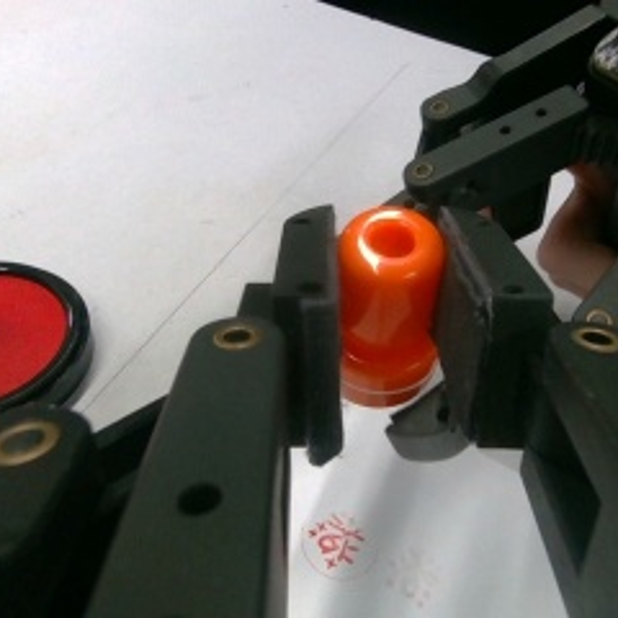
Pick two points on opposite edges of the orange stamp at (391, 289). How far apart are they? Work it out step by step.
Real size ≈ 3.9 cm
Opposite edges: (391, 207), (391, 405)
Size in pixels = 405 − 207 = 198 px
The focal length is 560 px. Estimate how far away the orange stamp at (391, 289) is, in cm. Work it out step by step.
Distance from the camera = focal length × real size / size in pixels = 560 × 3.9 / 198 = 11.0 cm
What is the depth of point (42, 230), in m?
0.23
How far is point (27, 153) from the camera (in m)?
0.26
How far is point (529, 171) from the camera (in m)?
0.15
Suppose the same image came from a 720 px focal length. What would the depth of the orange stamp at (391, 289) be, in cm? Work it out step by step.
Distance from the camera = focal length × real size / size in pixels = 720 × 3.9 / 198 = 14.2 cm
